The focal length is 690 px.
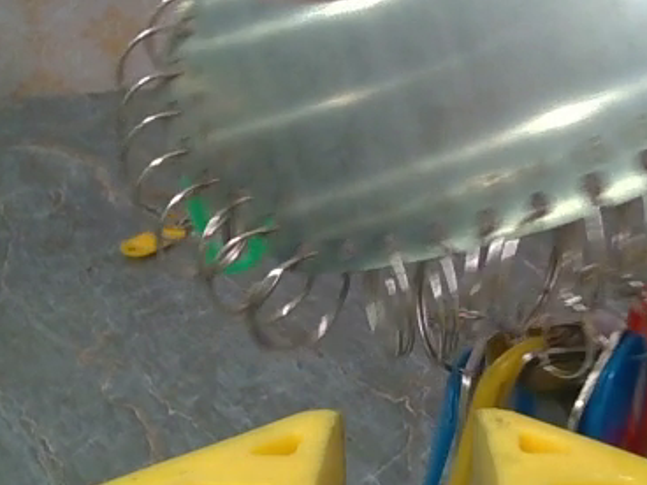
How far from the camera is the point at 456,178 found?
0.397 ft

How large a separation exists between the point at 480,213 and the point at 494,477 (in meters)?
0.053

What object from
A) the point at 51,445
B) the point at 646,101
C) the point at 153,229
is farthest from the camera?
the point at 153,229

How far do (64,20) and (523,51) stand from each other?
67.9 cm

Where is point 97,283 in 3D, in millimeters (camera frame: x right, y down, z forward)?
(-140, 25, 455)

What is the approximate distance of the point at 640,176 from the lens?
10.2 cm

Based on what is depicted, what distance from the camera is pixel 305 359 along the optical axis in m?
0.409

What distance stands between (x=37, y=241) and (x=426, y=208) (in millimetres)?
417

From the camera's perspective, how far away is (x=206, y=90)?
148 millimetres

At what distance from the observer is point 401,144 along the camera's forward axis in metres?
0.127

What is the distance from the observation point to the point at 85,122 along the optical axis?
2.070 ft

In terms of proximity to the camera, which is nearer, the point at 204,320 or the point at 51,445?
the point at 51,445

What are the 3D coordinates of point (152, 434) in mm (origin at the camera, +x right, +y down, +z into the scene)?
(-84, 95, 363)

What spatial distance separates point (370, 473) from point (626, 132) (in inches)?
10.96

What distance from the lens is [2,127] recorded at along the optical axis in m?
0.611

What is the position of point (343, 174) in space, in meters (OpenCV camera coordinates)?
(0.004, -0.013, 0.133)

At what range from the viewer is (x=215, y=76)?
14.7 cm

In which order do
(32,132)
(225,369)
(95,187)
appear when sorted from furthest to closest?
(32,132), (95,187), (225,369)

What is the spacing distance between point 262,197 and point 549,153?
59 mm

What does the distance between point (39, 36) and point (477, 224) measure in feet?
2.253

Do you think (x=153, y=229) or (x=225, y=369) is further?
(x=153, y=229)

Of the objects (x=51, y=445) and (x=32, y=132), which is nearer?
(x=51, y=445)

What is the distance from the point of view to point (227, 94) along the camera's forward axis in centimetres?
14.5
